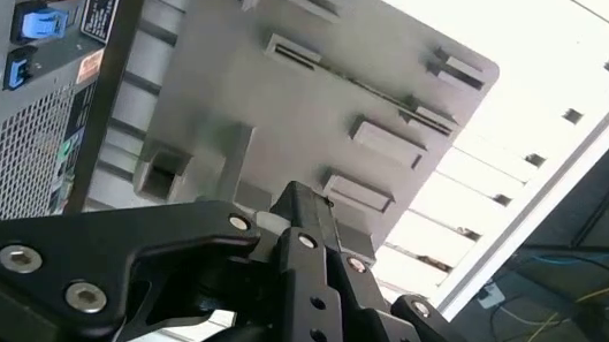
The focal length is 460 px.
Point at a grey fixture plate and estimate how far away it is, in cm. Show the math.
Pixel: (228, 85)
Opposite edges: (173, 57), (445, 152)
Span in the image = √((445 − 173)² + (152 − 57)²) = 288 px
True span ≈ 21.5 cm
Distance from the camera = focal length × true span / span in the image = 460 × 21.5 / 288 = 34.3 cm
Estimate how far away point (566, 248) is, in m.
1.25
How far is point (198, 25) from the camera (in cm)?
31.2
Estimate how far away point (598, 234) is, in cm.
123.1
